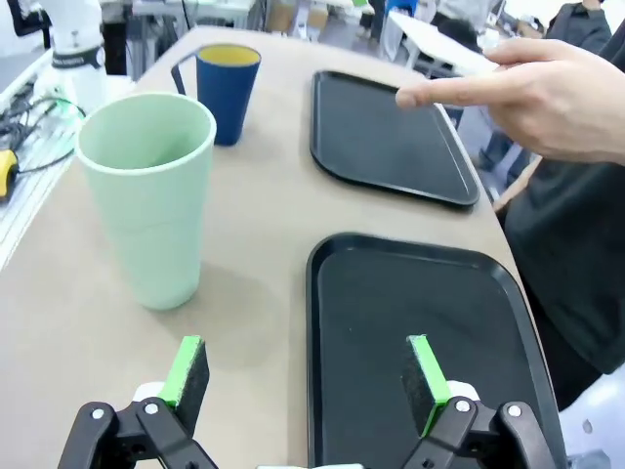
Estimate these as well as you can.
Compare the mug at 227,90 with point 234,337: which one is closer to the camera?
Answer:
I'd say point 234,337.
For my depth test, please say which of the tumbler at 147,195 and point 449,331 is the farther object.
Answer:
It would be point 449,331.
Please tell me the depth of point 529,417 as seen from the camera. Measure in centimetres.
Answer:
Looks like 7.8cm.
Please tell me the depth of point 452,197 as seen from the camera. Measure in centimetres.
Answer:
It's 48.3cm away.
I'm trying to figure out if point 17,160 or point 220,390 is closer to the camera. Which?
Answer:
Going with point 220,390.
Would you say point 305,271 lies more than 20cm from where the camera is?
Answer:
Yes.
